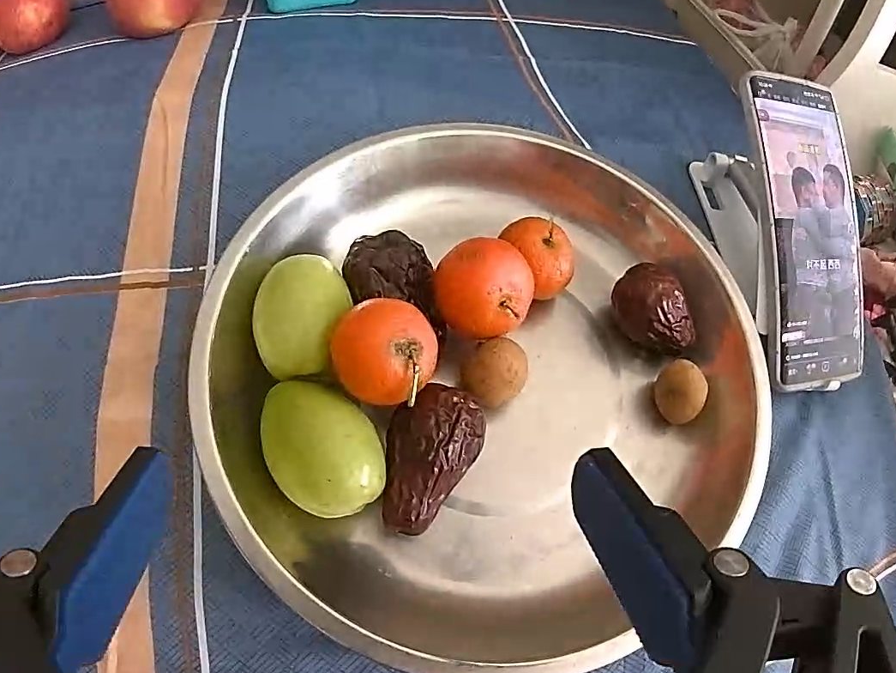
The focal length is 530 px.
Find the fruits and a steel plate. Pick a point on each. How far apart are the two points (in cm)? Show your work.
Fruits: pixel (381, 349), depth ~ 16.4 cm
Steel plate: pixel (457, 610), depth ~ 15.6 cm
Gap across the image ~ 9.3 cm
Depth gap = 16.4 - 15.6 = 0.8 cm
Distance = sqrt(gap across the image**2 + depth gap**2) = sqrt(9.3**2 + 0.8**2) = 9.3 cm
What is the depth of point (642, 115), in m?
0.292
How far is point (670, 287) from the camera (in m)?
0.194
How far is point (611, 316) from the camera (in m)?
0.220
